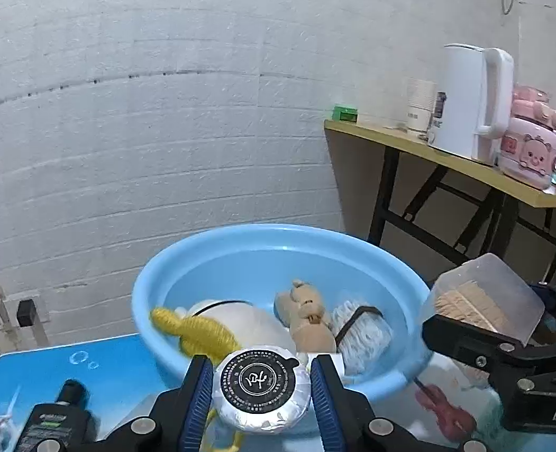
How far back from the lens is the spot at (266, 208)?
87.0 centimetres
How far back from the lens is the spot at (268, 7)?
65.8 centimetres
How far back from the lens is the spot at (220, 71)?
67.6 centimetres
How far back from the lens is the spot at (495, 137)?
44.8 centimetres
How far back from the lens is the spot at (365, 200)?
102.1 centimetres
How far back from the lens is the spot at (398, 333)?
26.2 centimetres
